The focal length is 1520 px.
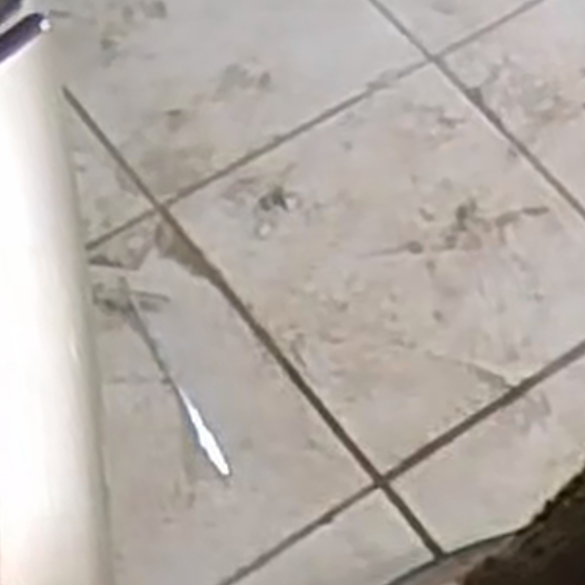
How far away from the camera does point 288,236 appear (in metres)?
1.346

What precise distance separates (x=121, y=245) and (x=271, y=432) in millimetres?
224

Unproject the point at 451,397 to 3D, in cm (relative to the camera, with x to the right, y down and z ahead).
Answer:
(12.9, 8.5, 126.7)

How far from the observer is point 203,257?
1.334m

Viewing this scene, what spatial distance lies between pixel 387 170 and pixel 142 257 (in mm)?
243

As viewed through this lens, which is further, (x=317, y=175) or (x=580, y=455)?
(x=317, y=175)

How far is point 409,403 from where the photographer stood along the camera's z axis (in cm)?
126.1

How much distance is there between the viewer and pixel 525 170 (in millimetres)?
1413

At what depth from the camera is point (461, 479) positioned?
1226 millimetres

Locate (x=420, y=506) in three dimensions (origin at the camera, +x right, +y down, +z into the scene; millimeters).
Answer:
(99, 165, 1212)

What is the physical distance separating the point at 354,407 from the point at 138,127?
346mm

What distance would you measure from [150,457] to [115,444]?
0.100 ft

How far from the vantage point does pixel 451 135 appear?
1430mm

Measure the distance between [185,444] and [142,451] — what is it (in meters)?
0.035

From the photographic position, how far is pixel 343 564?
1.182m

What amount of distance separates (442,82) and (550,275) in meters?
0.232

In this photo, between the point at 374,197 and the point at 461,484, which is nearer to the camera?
the point at 461,484

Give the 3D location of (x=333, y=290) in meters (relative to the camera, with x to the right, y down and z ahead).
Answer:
(0.035, -0.002, 1.320)

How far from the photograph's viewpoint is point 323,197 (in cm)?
137.2

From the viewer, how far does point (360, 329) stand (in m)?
1.296
